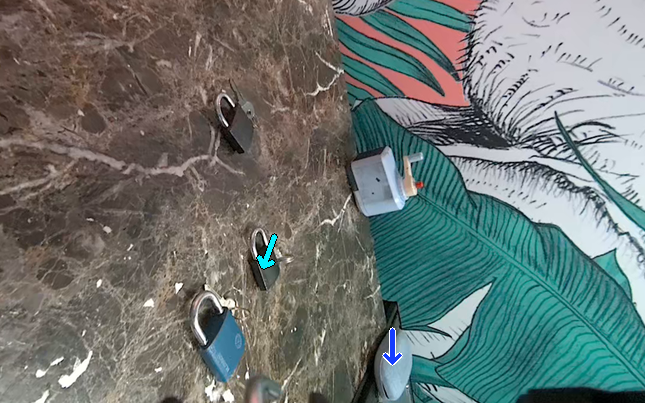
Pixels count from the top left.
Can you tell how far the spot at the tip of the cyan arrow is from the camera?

35.3 centimeters.

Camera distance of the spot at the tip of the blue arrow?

63.7 centimeters.

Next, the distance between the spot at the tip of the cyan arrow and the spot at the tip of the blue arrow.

36.4 centimeters.

